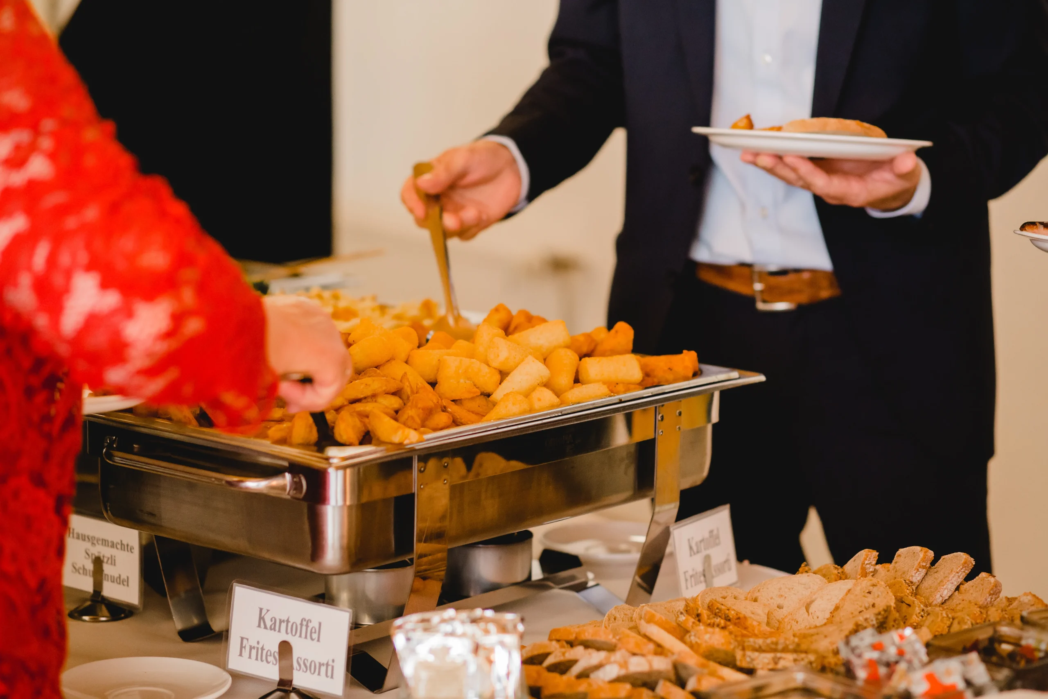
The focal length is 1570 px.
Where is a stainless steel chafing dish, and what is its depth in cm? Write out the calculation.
Location: (400, 485)
Edge pixels: (107, 516), (710, 454)
Size in the image = sqrt((710 - 107)^2 + (516 - 454)^2) = 606 px
Actual size: about 53.8 cm
Depth = focal length * actual size / size in the image = 1570 * 53.8 / 606 = 139.4 cm
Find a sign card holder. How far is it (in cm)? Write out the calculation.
Location: (103, 568)
Edge pixels: (91, 516), (114, 619)
Size in the image = sqrt((114 - 91)^2 + (619 - 516)^2) = 106 px
Actual size: about 10.4 cm
Depth = focal length * actual size / size in the image = 1570 * 10.4 / 106 = 154.0 cm
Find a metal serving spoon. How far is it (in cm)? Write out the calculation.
Location: (442, 263)
Edge pixels: (421, 162), (459, 338)
Size in the image = sqrt((459 - 421)^2 + (338 - 162)^2) = 180 px
Actual size: about 20.6 cm
Depth = focal length * actual size / size in the image = 1570 * 20.6 / 180 = 179.7 cm
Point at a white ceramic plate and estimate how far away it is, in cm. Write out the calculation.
Location: (811, 143)
Edge pixels: (692, 130), (927, 147)
Size in the image = sqrt((927 - 692)^2 + (147 - 130)^2) = 236 px
Actual size: about 24.3 cm
Depth = focal length * actual size / size in the image = 1570 * 24.3 / 236 = 161.7 cm
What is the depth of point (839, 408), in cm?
196.0
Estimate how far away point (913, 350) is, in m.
1.928
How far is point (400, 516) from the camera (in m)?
1.356
